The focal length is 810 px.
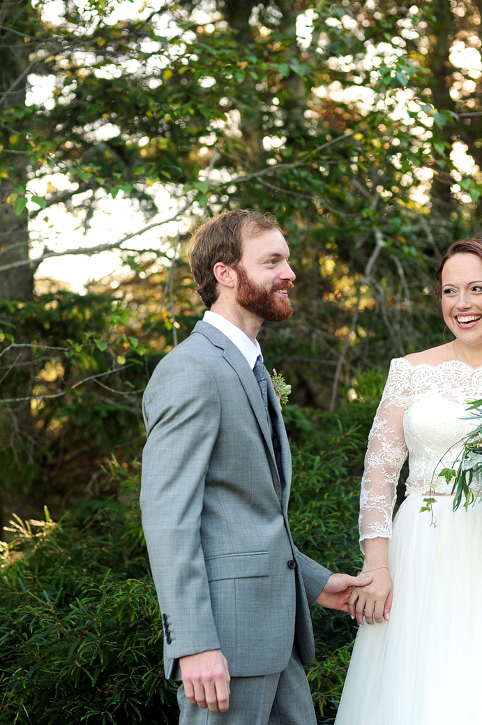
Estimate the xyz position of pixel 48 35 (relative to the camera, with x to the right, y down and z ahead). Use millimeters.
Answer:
(-1087, -1844, 4599)

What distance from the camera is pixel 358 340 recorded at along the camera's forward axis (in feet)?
21.5

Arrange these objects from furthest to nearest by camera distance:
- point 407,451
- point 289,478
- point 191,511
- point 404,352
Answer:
point 404,352 → point 407,451 → point 289,478 → point 191,511

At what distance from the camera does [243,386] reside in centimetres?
231

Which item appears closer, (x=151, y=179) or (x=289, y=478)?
(x=289, y=478)

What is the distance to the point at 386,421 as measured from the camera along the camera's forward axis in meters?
2.91

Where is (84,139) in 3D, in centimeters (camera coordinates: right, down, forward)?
(-117, -167, 610)

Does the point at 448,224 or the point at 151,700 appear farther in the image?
the point at 448,224

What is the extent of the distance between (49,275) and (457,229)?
357 centimetres

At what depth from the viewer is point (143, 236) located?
18.2ft

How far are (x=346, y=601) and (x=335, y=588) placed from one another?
110mm

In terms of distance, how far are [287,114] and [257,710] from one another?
511 cm

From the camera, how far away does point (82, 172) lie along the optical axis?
4081 mm

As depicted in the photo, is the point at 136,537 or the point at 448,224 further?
the point at 448,224

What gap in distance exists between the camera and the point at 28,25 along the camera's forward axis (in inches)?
197

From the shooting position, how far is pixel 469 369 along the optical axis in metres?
2.88

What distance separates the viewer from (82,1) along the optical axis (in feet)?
15.2

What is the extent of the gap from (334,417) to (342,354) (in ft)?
2.45

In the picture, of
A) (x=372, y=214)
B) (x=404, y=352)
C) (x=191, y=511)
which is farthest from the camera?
(x=404, y=352)

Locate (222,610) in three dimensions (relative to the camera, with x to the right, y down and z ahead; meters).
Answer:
(-0.05, 0.66, 2.13)

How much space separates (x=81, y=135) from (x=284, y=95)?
193 centimetres

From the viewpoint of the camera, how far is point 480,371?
2.86 meters

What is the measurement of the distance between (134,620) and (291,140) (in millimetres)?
3703
